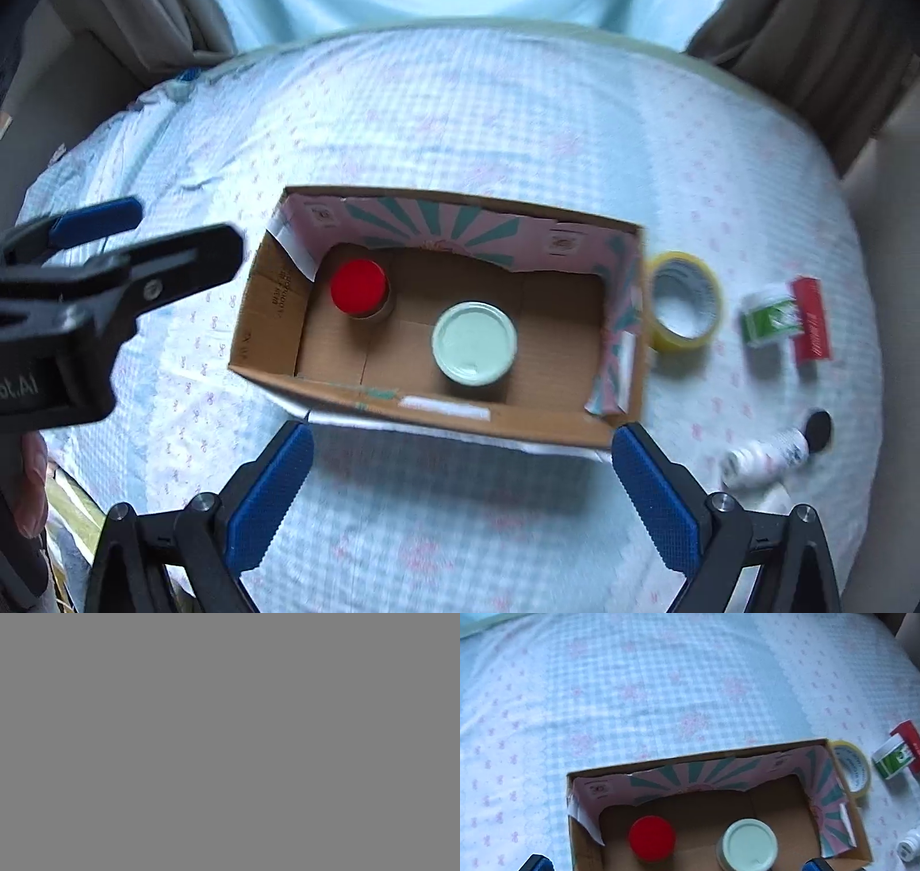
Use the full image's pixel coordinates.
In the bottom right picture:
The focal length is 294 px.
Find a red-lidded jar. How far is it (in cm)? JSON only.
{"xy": [652, 837], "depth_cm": 32.8}
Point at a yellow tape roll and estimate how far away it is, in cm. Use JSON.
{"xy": [852, 769], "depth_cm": 42.8}
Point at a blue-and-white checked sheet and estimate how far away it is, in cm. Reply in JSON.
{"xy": [630, 685], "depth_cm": 46.4}
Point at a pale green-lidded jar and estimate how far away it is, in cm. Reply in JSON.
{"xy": [749, 848], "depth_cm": 33.7}
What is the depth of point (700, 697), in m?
0.464
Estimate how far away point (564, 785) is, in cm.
38.8
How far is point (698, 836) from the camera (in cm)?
37.4
